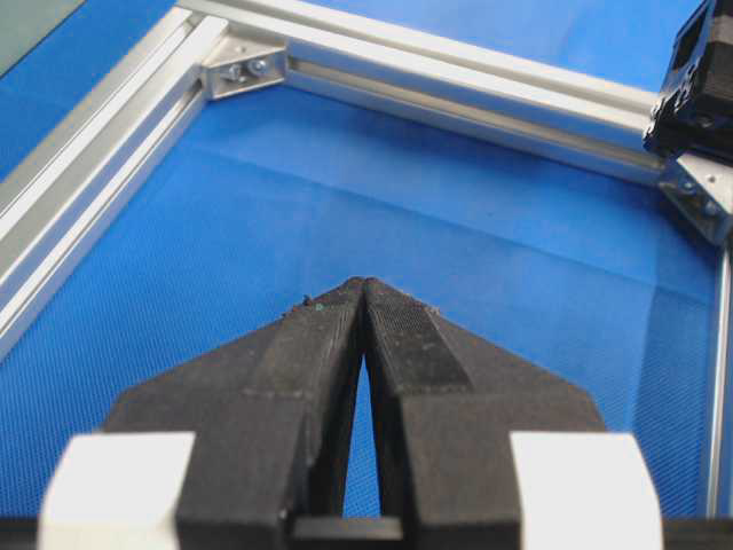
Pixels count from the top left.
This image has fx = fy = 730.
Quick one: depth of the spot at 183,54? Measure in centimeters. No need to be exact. 31cm
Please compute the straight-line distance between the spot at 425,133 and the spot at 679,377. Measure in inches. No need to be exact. 6in
